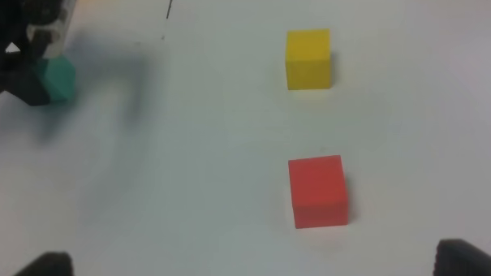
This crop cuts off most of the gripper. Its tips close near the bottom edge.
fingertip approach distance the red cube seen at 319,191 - 22.2 centimeters
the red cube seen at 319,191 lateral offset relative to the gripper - right 6.8 centimeters
